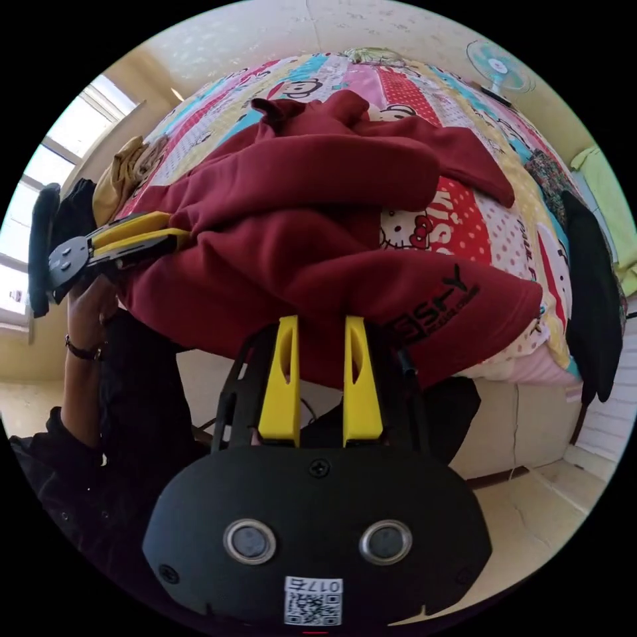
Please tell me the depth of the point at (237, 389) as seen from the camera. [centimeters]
7.4 centimeters.
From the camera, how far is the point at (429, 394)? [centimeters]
17.0 centimeters.
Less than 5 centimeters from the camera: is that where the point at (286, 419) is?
No.
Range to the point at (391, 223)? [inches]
5.9 inches.
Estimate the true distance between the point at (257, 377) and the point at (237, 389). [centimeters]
1.0 centimeters.
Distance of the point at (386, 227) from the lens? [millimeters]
151 millimeters.
